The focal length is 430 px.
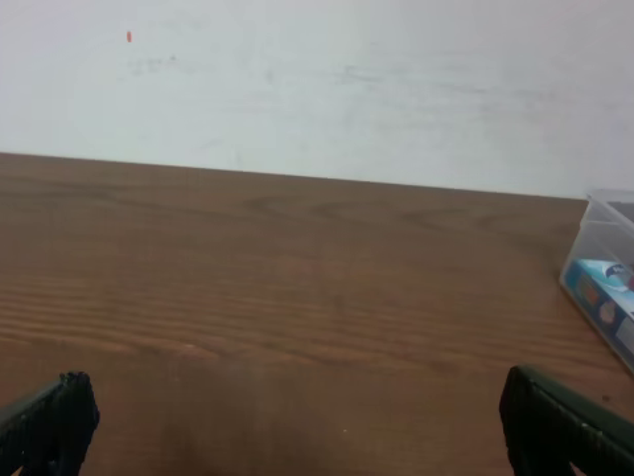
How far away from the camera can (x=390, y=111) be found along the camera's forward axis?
57.3cm

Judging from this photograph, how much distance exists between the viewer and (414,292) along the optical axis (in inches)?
16.30

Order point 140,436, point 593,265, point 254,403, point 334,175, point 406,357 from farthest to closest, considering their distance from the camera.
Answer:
point 334,175 > point 593,265 > point 406,357 > point 254,403 > point 140,436

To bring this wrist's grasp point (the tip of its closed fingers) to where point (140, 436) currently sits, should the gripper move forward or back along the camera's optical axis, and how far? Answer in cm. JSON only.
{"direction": "forward", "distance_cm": 16.0}

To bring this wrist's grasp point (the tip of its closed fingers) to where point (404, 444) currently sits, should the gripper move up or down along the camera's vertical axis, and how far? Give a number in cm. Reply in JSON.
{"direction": "down", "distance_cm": 9.7}

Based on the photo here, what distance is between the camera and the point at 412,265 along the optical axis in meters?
0.455

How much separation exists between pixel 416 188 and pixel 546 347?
309 millimetres

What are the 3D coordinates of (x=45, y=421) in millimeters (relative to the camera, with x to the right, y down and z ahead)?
(-49, 33, 74)

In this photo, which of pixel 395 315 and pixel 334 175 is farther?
pixel 334 175

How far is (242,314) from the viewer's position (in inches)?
14.24

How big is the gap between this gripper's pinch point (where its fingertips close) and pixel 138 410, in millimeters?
221

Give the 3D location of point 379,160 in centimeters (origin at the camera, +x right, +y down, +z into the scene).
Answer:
(8.7, -10.8, 60.9)

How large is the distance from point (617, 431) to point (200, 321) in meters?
0.315

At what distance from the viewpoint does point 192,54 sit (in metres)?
0.527

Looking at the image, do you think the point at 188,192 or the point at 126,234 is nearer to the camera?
the point at 126,234

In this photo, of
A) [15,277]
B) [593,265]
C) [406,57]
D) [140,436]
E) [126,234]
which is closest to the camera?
[140,436]

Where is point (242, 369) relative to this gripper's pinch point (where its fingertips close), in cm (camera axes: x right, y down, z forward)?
(-4.7, 6.2, 21.5)

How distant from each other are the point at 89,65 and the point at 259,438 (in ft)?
1.654

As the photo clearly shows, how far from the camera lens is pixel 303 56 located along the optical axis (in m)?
0.533

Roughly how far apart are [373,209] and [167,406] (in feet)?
1.184

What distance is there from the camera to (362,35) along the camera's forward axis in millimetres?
523

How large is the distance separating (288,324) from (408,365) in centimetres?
10.0

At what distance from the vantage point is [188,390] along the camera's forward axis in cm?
28.8

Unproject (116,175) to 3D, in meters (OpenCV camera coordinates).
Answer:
(-0.271, -0.085, 0.564)

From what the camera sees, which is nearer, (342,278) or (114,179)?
(342,278)

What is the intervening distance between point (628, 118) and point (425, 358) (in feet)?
1.577

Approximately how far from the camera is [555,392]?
3.22 inches
